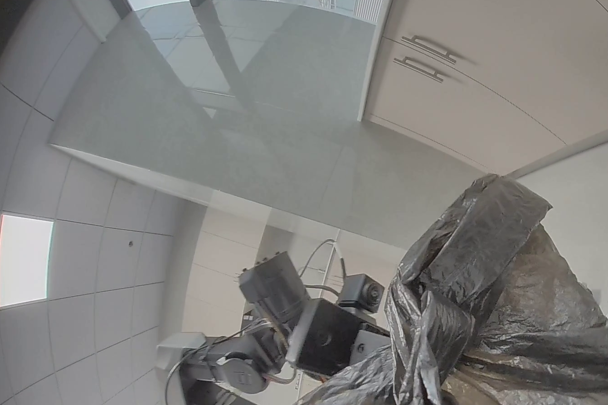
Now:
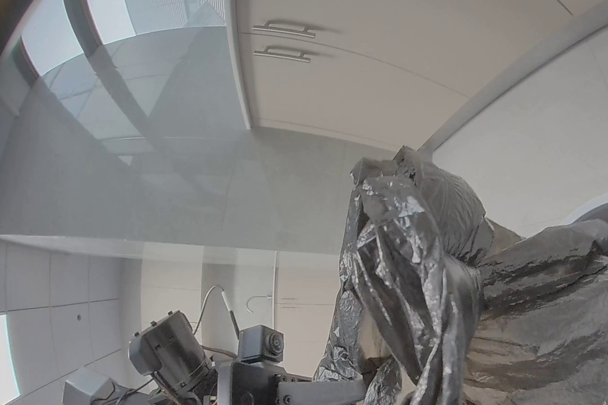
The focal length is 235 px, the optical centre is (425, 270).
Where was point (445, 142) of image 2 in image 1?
[530, 173]
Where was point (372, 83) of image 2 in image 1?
[487, 113]
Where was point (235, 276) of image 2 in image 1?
[292, 243]
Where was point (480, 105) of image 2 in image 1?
[572, 151]
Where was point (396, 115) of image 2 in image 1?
[497, 143]
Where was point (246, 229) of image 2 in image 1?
[342, 211]
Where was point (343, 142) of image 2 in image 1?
[441, 153]
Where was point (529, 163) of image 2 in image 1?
[607, 217]
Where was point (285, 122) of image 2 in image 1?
[394, 124]
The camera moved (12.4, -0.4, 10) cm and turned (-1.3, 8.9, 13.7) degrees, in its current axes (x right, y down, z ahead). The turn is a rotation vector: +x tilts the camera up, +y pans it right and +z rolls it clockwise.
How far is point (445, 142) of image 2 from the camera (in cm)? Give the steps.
Same point in image 1: (530, 173)
Lens distortion: too large to triangulate
Estimated depth ≈ 93.8 cm
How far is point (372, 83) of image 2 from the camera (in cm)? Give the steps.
Same point in image 1: (487, 113)
Lens distortion: too large to triangulate
Estimated depth ≈ 55.6 cm
